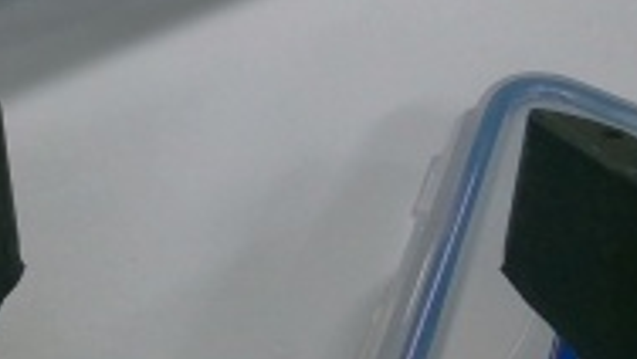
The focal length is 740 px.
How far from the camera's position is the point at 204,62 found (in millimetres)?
232

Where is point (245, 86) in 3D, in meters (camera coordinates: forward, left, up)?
(0.230, 0.023, 0.029)

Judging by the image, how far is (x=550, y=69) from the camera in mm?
263

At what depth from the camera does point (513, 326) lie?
201mm

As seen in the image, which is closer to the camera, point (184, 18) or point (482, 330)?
point (482, 330)

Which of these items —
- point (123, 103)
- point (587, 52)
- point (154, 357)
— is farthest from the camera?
point (587, 52)

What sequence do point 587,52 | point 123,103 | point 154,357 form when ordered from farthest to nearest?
point 587,52
point 123,103
point 154,357

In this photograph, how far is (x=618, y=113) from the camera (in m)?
0.253

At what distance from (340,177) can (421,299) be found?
0.042 m

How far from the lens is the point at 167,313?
0.181 m

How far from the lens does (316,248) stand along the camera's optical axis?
0.660ft

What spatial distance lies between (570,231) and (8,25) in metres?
0.188

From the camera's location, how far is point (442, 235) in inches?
8.38

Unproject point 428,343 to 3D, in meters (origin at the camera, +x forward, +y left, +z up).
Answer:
(0.192, -0.027, -0.042)

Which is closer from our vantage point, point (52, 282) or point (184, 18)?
point (52, 282)

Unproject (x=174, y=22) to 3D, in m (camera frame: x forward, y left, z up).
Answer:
(0.240, 0.048, 0.052)

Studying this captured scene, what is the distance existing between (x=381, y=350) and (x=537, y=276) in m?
0.086

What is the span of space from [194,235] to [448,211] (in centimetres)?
7.4

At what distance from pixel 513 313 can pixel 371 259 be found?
3.9cm

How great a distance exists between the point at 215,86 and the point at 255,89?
0.50 inches

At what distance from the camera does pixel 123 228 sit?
0.627 feet

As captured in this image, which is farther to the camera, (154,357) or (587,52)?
(587,52)

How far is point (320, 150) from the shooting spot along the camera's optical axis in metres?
0.221
